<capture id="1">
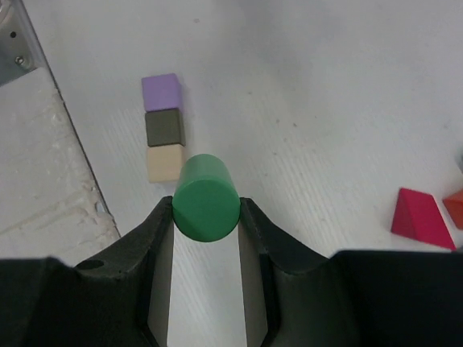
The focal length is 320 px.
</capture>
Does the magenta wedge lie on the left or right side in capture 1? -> right
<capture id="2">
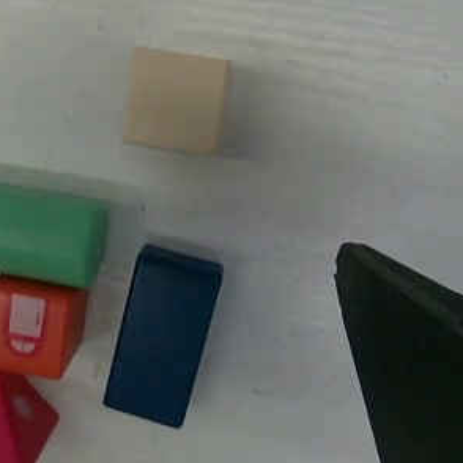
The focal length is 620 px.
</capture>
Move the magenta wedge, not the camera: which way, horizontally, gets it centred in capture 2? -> right
